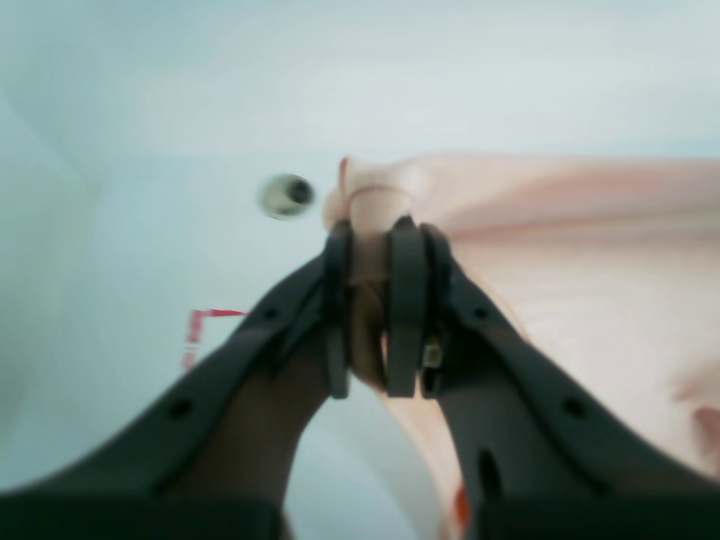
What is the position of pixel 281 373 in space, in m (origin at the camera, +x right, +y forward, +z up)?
(-0.015, 0.080, -0.020)

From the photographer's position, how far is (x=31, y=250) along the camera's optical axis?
0.596 metres

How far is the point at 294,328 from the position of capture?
0.085 meters

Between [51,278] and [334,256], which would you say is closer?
[334,256]

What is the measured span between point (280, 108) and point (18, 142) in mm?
384

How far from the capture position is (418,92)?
528 millimetres

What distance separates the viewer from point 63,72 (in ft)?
1.847

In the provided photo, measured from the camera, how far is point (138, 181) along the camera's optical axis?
565mm

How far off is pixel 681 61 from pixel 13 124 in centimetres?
89.1

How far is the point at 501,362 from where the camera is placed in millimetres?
71

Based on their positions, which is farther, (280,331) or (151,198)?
(151,198)

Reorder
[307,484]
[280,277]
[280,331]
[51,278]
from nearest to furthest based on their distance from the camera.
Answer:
[280,331], [307,484], [280,277], [51,278]

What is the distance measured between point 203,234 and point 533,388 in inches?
19.07

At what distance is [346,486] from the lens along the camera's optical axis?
1.075 feet

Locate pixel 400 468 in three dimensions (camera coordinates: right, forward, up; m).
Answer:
(0.034, 0.329, -0.162)

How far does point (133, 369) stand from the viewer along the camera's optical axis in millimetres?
403

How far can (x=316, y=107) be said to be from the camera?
0.551 metres

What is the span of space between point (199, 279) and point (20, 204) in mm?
350

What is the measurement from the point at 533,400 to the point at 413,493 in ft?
0.989

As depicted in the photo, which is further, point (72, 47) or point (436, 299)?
point (72, 47)

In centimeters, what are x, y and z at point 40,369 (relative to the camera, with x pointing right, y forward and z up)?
(-31.2, 41.1, -9.7)

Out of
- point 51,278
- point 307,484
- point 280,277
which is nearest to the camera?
point 307,484
